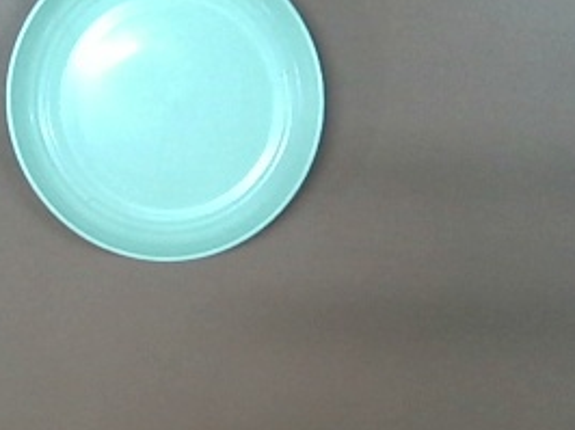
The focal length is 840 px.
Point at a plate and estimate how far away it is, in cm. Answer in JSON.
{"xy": [165, 68], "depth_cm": 53.7}
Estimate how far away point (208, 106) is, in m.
0.54
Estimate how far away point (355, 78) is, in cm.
54.6
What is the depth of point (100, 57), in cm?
53.4
